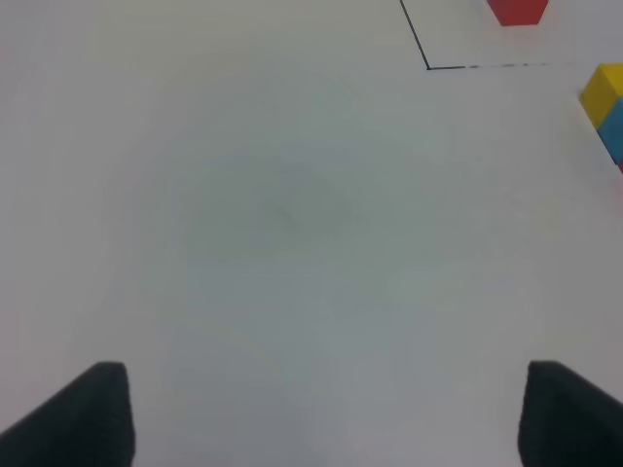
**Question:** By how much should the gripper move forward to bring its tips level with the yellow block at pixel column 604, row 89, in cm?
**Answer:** 36.6

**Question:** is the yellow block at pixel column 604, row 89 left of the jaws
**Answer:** no

